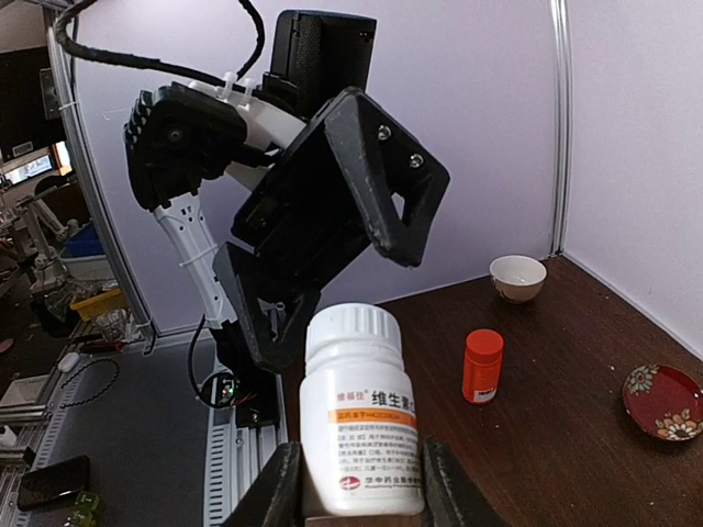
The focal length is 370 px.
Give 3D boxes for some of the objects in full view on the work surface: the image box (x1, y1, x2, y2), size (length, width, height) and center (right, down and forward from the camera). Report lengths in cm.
- red bottle: [462, 329, 504, 404]; [5.3, 4.4, 10.7]; [18.4, 15.5, 49.3] cm

